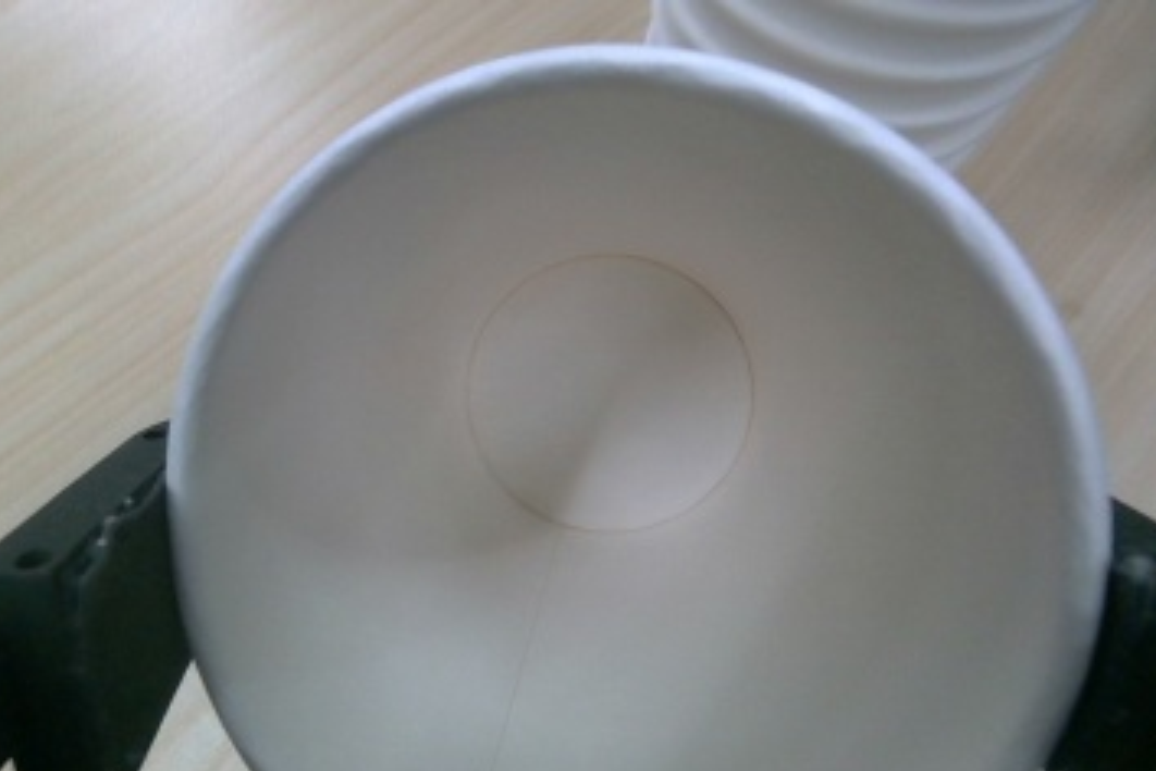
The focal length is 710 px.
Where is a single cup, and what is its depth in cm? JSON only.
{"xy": [641, 475], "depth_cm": 10.2}
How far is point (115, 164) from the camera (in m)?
0.22
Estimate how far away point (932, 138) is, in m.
0.15
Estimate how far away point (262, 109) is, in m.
0.23
